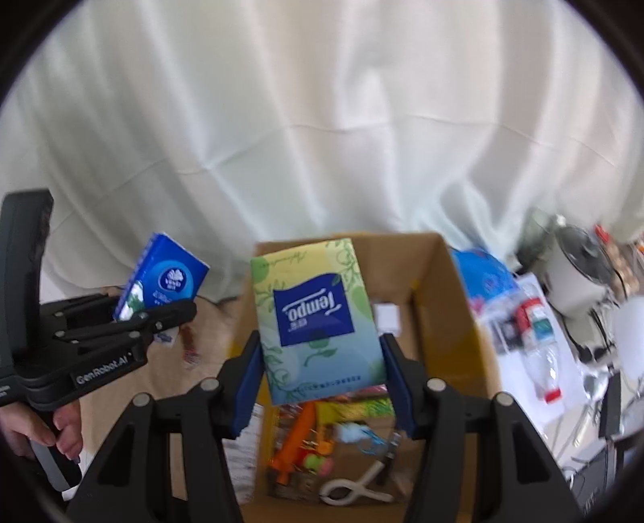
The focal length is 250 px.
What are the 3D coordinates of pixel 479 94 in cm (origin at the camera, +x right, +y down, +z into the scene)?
(19.5, -21.5, 20.2)

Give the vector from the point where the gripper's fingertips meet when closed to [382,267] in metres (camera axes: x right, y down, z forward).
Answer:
(0.080, -0.039, 0.191)

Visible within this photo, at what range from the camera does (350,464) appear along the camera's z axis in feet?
0.805

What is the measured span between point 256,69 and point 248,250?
25.6 centimetres

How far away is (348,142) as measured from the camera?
252 millimetres

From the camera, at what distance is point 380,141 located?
247 mm

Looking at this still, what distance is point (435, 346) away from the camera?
10.90 inches

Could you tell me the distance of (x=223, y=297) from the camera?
0.454 meters

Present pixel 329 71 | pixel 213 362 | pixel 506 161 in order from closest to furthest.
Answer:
1. pixel 329 71
2. pixel 506 161
3. pixel 213 362

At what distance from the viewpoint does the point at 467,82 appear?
7.56 inches

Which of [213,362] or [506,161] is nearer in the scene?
[506,161]

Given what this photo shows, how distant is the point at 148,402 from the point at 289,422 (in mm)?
275

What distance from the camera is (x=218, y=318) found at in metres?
0.439

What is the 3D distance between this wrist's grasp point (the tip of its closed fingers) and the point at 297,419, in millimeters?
225

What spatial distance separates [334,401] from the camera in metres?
0.294

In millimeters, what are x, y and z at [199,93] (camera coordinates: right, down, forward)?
(-125, -180, 185)

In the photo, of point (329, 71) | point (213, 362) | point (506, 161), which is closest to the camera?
point (329, 71)

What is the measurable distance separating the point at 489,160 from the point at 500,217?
0.314 ft

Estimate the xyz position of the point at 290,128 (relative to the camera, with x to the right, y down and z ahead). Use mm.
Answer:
(-35, -160, 249)

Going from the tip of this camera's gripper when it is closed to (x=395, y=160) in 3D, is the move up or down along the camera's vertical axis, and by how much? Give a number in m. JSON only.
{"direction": "up", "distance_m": 0.165}

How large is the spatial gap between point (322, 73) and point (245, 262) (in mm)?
302

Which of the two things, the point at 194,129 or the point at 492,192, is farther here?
the point at 492,192

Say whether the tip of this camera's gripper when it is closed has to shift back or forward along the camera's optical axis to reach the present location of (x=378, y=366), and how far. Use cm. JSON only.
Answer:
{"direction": "back", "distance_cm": 2.5}

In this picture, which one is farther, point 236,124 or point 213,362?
point 213,362

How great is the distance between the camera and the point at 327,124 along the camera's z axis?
0.237 meters

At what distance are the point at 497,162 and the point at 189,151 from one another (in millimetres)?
399

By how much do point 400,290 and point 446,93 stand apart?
28.0cm
